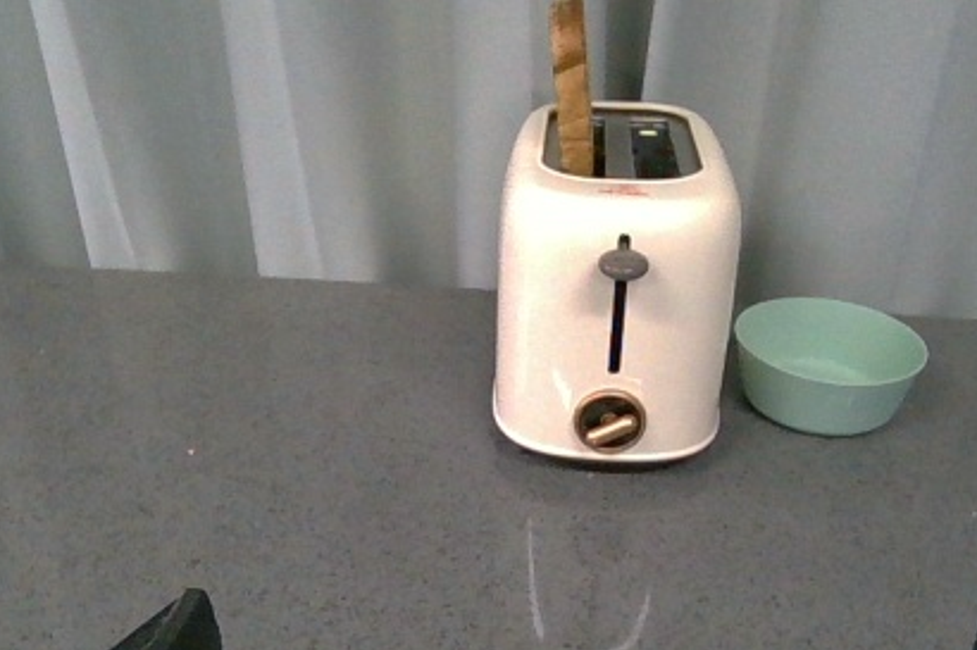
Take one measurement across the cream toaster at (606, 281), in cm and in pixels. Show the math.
Actual span ~ 12.3 cm
Endpoints: (498, 276), (732, 288)
Span in the image = sqrt((732 - 498)**2 + (288 - 276)**2) = 234 px
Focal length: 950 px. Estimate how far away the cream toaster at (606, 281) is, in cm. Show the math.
Distance = focal length * actual span / span in the image = 950 * 12.3 / 234 = 49.9 cm
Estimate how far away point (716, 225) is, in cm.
47.8
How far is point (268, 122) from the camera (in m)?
0.717
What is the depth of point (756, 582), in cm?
47.8
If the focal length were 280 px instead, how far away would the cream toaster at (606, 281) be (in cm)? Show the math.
Distance = focal length * actual span / span in the image = 280 * 12.3 / 234 = 14.7 cm
